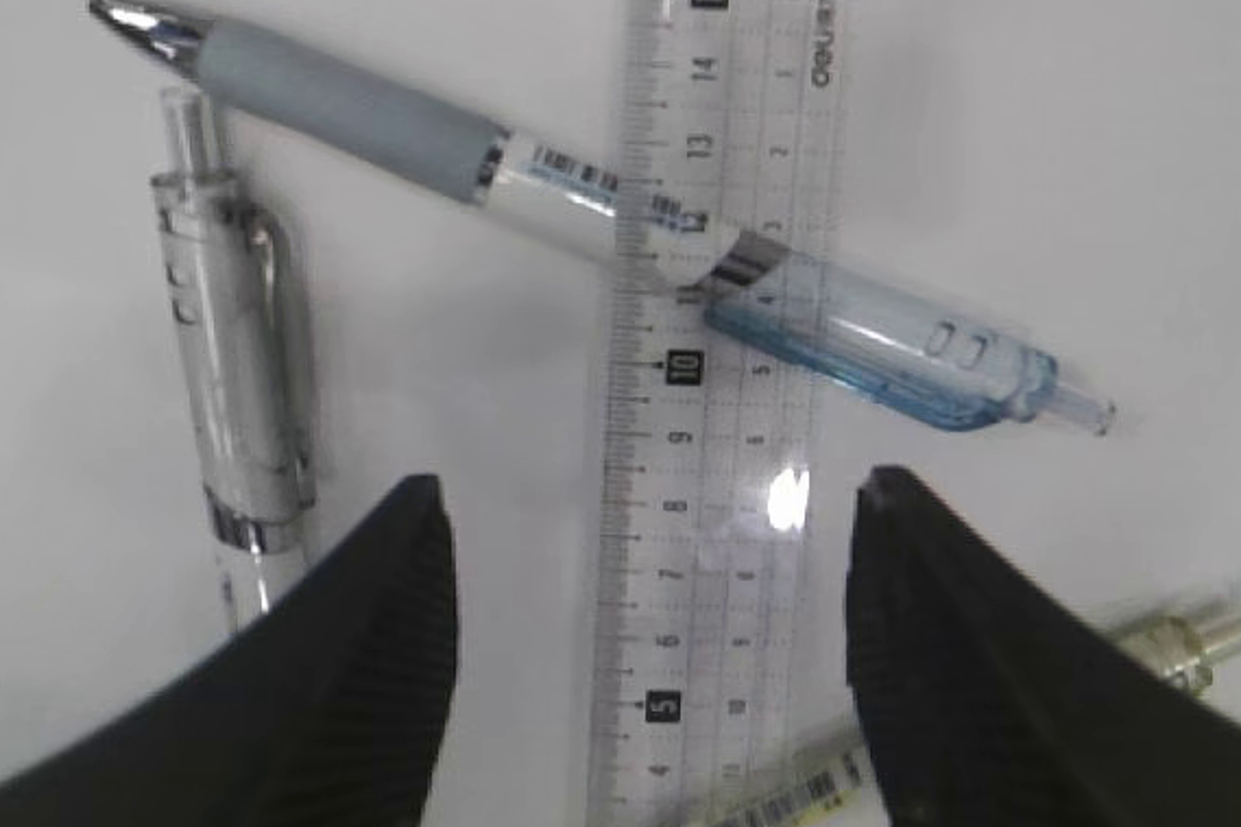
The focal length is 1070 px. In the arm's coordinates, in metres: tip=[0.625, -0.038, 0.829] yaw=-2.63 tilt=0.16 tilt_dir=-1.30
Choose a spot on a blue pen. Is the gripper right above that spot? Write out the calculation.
Blue pen: at (609, 208)
Going straight down, the gripper lands at: (632, 386)
Error right in the image ~ -0.003 m
Error up in the image ~ 0.027 m
Image right, in the arm's axes = (cos(yaw), sin(yaw)) = (cos(-2.63), sin(-2.63)) = (-0.872, -0.490)
Image up, in the arm's axes = (-sin(yaw), cos(yaw)) = (0.490, -0.872)
Move = error right * image right + error up * image up = -0.003 * (-0.872, -0.490) + 0.027 * (0.490, -0.872) = (0.016, -0.022) m
New position = tip + move = (0.625, -0.038) + (0.016, -0.022) = (0.641, -0.060) m
Length of the move = sqrt(0.016**2 + (-0.022)**2) = 0.027 m
Lined up (within 0.02 m)? 0.027 >= 0.02, so no
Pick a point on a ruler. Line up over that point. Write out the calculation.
Ruler: at (720, 385)
Going straight down, the gripper lands at: (632, 386)
Error right in the image ~ 0.013 m
Error up in the image ~ 0.000 m
Image right, in the arm's axes = (cos(yaw), sin(yaw)) = (cos(-2.63), sin(-2.63)) = (-0.872, -0.490)
Image up, in the arm's axes = (-sin(yaw), cos(yaw)) = (0.490, -0.872)
Move = error right * image right + error up * image up = 0.013 * (-0.872, -0.490) + 0.000 * (0.490, -0.872) = (-0.011, -0.006) m
New position = tip + move = (0.625, -0.038) + (-0.011, -0.006) = (0.614, -0.044) m
Length of the move = sqrt((-0.011)**2 + (-0.006)**2) = 0.013 m
Lined up already (within 0.02 m)? 0.013 < 0.02, so yes
